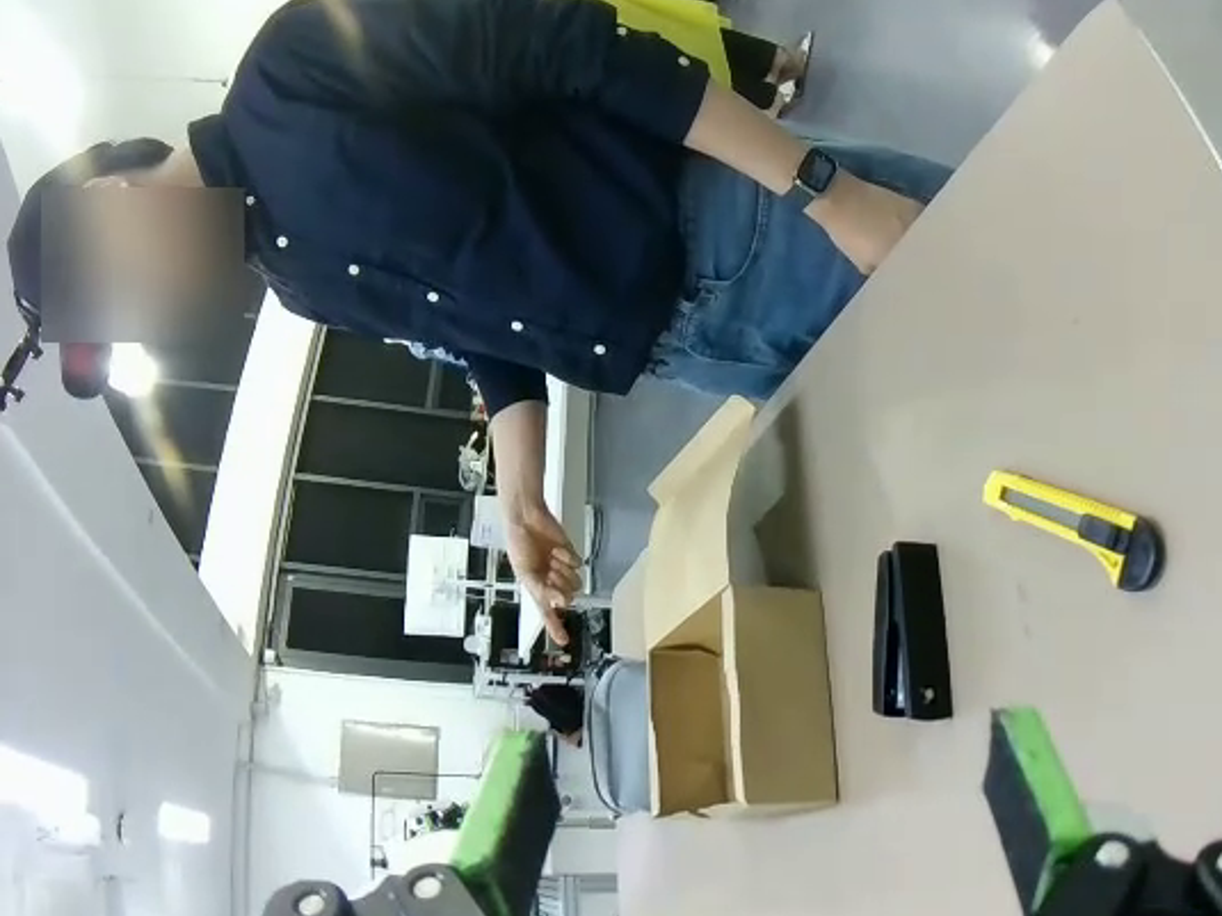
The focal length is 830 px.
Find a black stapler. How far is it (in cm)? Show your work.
Location: (910, 645)
Edge pixels: (912, 542), (912, 718)
Size in the image = 718 − 542 = 176 px
Physical size ≈ 11.8 cm
Distance from the camera = focal length × physical size / size in the image = 830 × 11.8 / 176 = 55.6 cm
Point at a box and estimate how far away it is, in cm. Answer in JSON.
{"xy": [734, 645], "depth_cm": 65.2}
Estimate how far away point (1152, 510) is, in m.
0.383
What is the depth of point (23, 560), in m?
2.042
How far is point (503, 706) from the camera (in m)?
5.999
